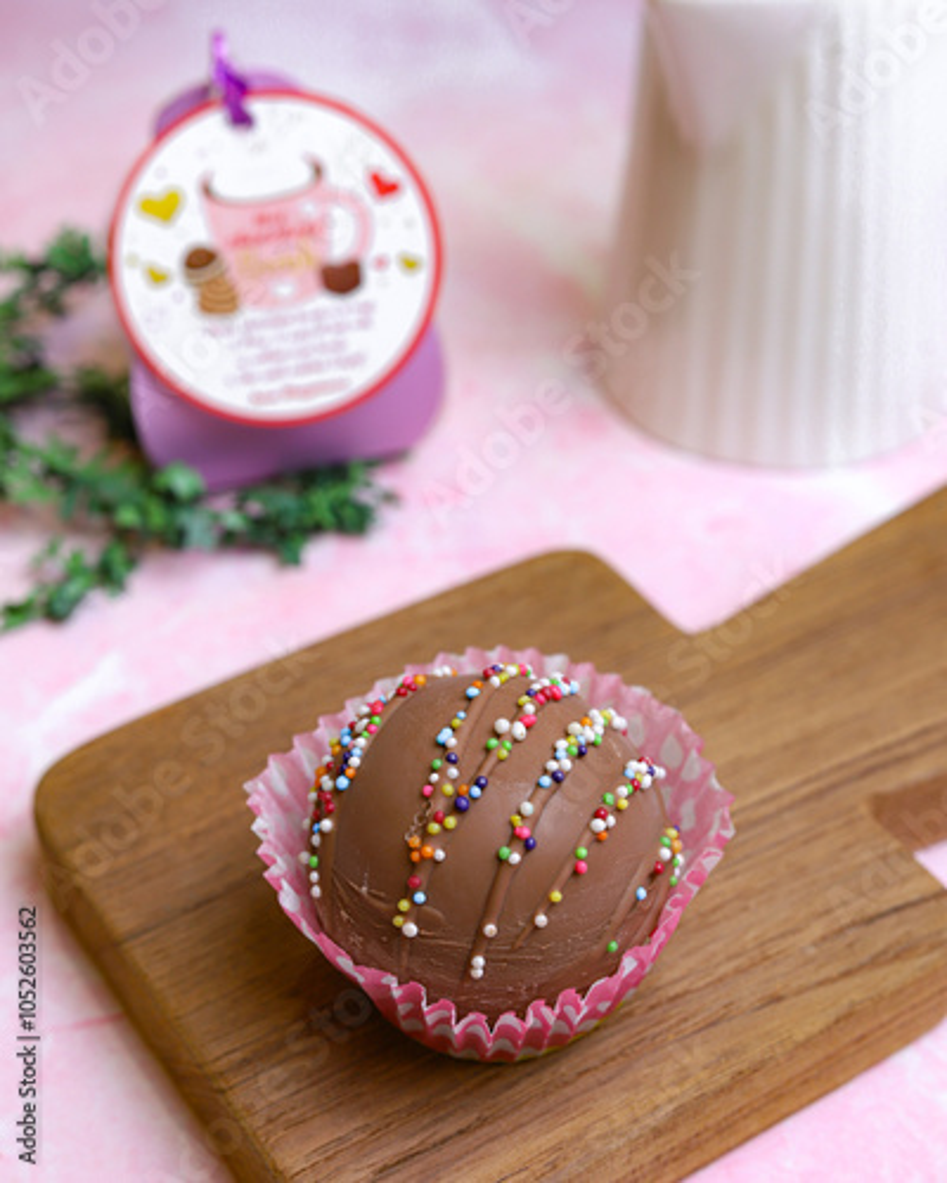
The true width of the chocolate ball seen at 491,841 is 5.7 cm.
Seen from the camera, the purple box base seen at 290,443 lies at a depth of 49.6 cm.
From the viewpoint of this photo, the pink cupcake liner seen at 540,1016 is 35.8 cm away.
The distance from the chocolate ball seen at 491,841 to the pink cupcake liner seen at 540,1016 is 2.8 cm.
